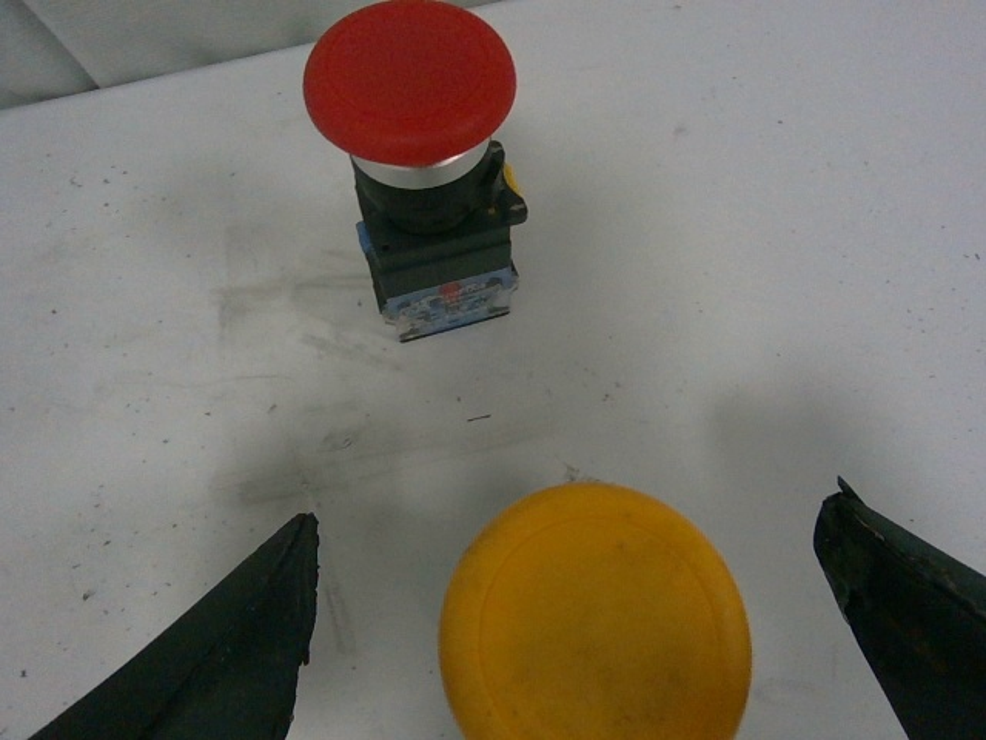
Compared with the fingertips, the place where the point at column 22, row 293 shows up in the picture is higher.
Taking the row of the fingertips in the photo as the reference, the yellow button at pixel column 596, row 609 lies below it.
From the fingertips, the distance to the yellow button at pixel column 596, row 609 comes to 28 mm.
